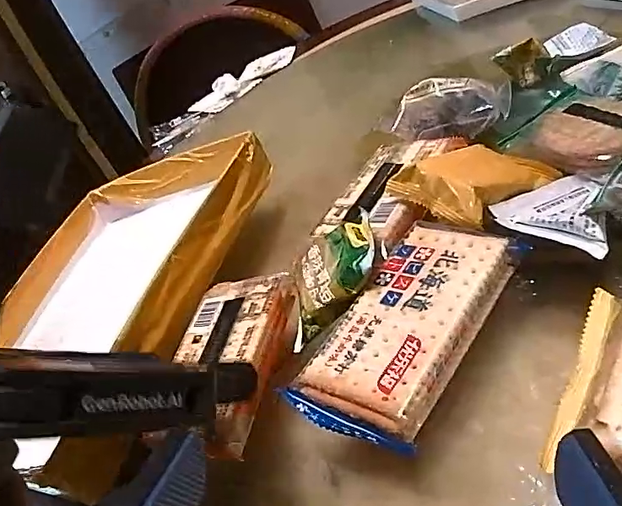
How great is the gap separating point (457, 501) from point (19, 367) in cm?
17.6

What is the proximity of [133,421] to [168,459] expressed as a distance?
0.05 m

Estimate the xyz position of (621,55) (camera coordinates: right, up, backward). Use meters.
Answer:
(0.225, 0.155, -0.318)

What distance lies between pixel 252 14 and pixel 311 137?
1234 mm

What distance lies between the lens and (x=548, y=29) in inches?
19.73

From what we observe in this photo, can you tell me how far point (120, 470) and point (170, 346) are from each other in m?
0.08

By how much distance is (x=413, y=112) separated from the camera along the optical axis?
34.0 cm

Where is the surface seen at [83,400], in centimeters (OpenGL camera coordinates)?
(-6.5, -4.0, -13.3)

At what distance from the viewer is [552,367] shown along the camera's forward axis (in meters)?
0.22

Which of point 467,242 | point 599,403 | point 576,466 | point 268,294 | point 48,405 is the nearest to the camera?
point 576,466

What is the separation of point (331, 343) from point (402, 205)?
3.87 inches

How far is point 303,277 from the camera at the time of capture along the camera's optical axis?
270 mm

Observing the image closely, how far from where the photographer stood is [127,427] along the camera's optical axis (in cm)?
14.3

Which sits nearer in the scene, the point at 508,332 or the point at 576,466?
the point at 576,466

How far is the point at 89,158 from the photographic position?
1576 mm

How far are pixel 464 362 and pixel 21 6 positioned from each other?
176.8 centimetres

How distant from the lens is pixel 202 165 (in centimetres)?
45.8

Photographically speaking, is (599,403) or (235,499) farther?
(235,499)

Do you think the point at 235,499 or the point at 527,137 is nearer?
the point at 235,499

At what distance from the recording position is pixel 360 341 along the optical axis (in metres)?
0.22

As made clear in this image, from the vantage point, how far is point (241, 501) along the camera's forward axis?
0.25 meters

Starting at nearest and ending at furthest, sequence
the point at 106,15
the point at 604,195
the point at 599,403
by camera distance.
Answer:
the point at 599,403 < the point at 604,195 < the point at 106,15

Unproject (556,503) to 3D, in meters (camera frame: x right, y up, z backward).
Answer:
(0.097, -0.100, -0.174)
